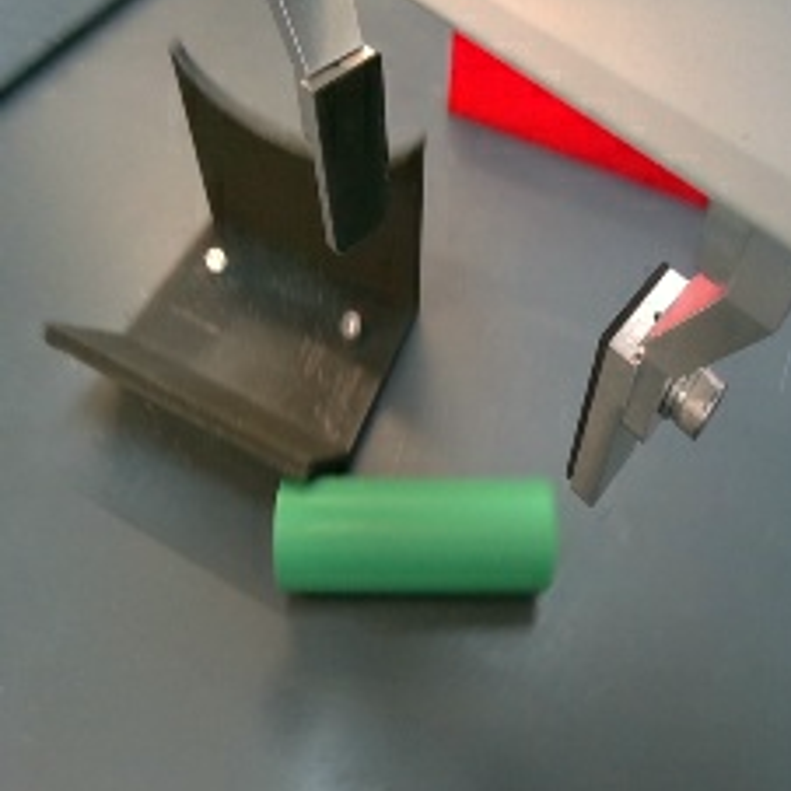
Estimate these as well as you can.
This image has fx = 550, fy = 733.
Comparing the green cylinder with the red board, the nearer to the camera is the green cylinder.
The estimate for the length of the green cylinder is ninety-eight millimetres.
